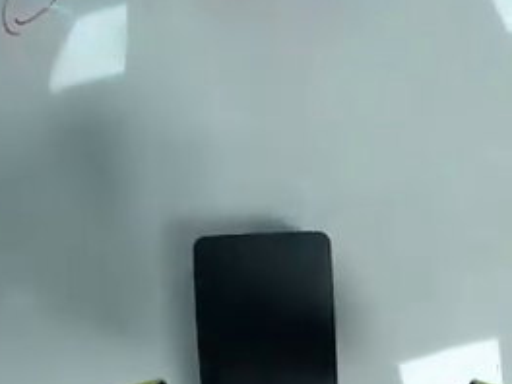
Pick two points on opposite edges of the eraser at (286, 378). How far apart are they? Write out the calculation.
True size ≈ 4.7 cm
Edge pixels: (200, 383), (336, 376)
Apparent size = sqrt((336 - 200)^2 + (383 - 376)^2) = 136 px
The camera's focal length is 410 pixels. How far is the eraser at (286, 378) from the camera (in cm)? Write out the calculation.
Depth = focal length * true size / apparent size = 410 * 4.7 / 136 = 14.2 cm
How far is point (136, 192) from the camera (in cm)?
17.5
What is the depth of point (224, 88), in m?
0.18
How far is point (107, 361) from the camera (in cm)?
16.4
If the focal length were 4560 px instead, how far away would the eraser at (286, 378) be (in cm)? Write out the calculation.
Depth = focal length * true size / apparent size = 4560 * 4.7 / 136 = 157.6 cm
